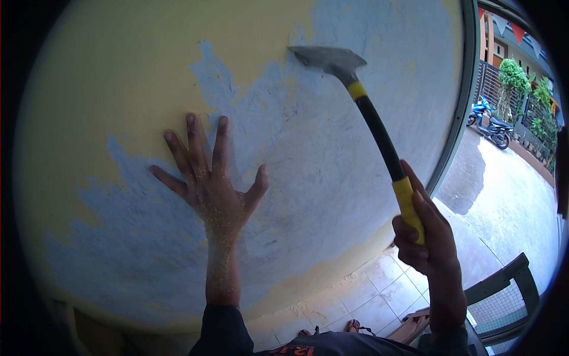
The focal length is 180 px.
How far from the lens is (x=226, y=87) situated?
189mm

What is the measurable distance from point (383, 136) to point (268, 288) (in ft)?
2.411

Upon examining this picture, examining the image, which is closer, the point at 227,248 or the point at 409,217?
the point at 409,217

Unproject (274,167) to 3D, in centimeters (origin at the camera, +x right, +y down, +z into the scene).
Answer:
(-2.7, -1.0, 29.0)

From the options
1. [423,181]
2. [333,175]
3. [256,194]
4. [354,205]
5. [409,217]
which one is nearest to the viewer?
[409,217]

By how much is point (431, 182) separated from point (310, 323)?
1.361 metres

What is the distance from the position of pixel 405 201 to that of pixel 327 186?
213 mm

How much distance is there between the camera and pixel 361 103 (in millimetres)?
196

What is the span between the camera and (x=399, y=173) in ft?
0.611

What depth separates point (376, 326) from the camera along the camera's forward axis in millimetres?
950

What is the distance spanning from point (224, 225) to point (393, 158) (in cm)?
23.7

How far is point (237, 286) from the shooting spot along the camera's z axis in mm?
318

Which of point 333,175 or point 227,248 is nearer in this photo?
point 227,248

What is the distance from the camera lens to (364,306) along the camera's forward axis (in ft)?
3.626

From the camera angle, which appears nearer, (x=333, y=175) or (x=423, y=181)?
(x=333, y=175)

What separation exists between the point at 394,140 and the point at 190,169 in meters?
0.450

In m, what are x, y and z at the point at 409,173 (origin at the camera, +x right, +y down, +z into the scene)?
(0.144, 0.001, 0.187)

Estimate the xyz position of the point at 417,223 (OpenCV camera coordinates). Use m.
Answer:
(0.150, 0.060, 0.173)

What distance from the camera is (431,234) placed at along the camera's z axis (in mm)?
156

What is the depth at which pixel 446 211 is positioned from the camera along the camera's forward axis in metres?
1.622

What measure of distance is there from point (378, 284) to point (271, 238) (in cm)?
137.6

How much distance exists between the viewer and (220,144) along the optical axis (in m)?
0.205

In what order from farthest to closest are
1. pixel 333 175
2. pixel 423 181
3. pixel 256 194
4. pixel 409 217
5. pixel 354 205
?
pixel 423 181 > pixel 354 205 > pixel 333 175 > pixel 256 194 > pixel 409 217
